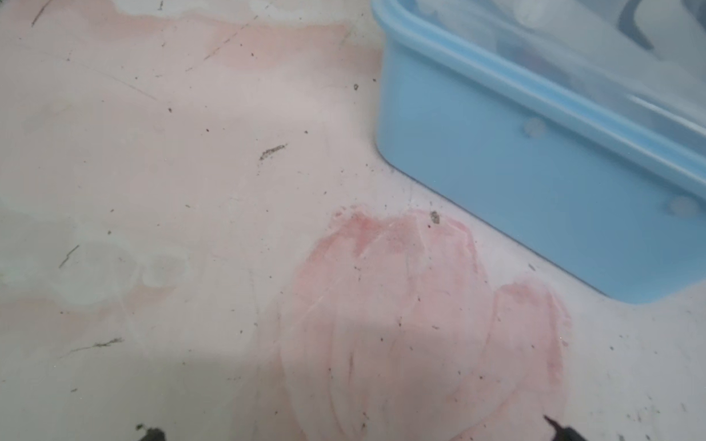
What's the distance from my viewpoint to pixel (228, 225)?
about 0.162 m
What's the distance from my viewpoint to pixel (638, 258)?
about 0.131 m
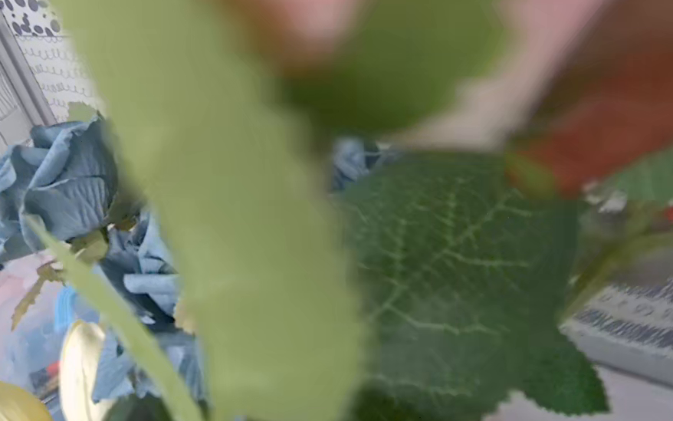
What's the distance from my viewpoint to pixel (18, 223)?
about 0.170 m
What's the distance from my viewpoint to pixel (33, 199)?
about 0.162 m
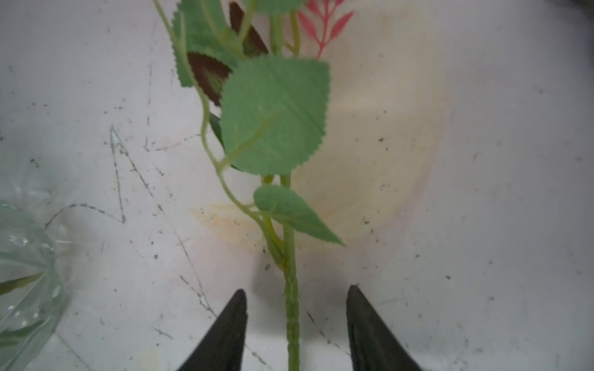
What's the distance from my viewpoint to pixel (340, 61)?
about 0.103 m
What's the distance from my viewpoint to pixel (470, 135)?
about 0.095 m
